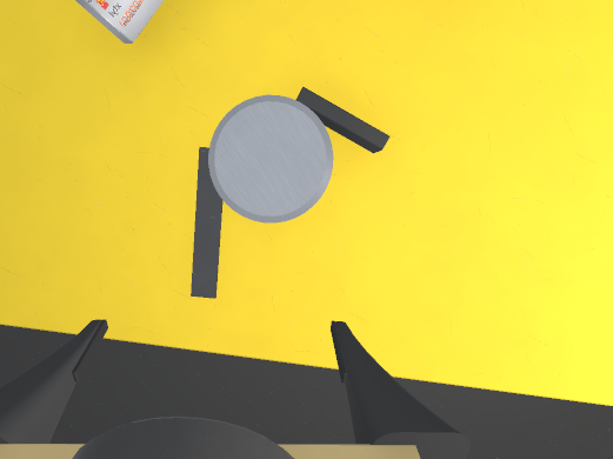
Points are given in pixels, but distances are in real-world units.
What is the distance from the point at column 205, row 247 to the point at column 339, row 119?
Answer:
15.0 centimeters.
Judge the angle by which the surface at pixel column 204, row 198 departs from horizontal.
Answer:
0°.
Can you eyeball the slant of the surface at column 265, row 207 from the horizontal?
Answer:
0°.
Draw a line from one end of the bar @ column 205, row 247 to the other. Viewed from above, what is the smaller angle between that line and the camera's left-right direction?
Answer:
84°.
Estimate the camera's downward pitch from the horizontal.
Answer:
83°.
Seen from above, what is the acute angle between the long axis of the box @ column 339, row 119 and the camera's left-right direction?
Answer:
30°.
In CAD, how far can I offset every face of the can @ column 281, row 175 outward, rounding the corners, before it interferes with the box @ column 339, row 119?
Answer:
1.6 centimeters.
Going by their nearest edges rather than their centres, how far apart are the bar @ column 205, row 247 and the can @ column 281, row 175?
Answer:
1.1 centimeters.
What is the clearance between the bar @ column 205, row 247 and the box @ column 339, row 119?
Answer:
6.5 centimeters.
